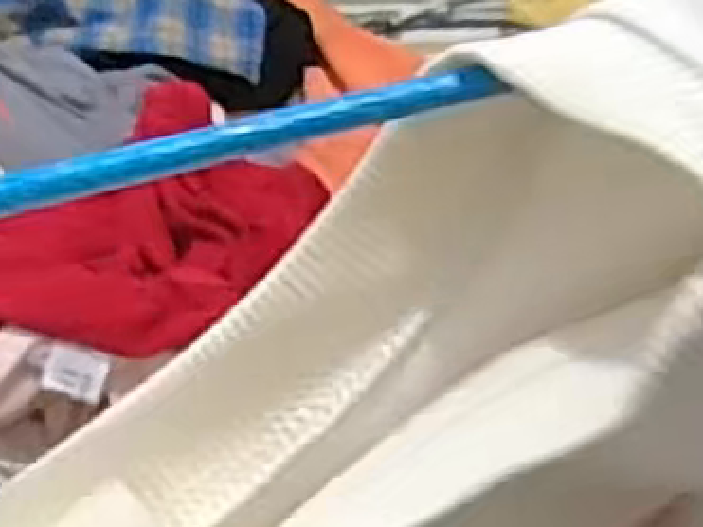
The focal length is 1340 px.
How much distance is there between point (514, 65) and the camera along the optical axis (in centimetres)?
20.3

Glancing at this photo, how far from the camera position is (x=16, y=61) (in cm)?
96.8

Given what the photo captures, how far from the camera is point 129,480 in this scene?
23.8 centimetres

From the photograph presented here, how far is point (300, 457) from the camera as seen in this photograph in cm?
23.9

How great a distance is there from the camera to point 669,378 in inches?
7.43

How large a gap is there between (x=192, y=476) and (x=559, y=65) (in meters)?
0.10

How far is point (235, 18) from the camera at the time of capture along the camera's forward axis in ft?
3.94

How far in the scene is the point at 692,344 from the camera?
187 mm

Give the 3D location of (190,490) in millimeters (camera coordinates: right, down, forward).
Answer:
(-29, 40, 239)

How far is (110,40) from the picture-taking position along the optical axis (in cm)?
114.2

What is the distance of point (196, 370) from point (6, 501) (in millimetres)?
42

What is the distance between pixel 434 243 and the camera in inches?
9.23

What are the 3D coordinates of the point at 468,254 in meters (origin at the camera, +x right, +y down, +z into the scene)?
(0.020, -0.002, 0.235)

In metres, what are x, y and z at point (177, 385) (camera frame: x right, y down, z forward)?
(-0.031, 0.022, 0.238)
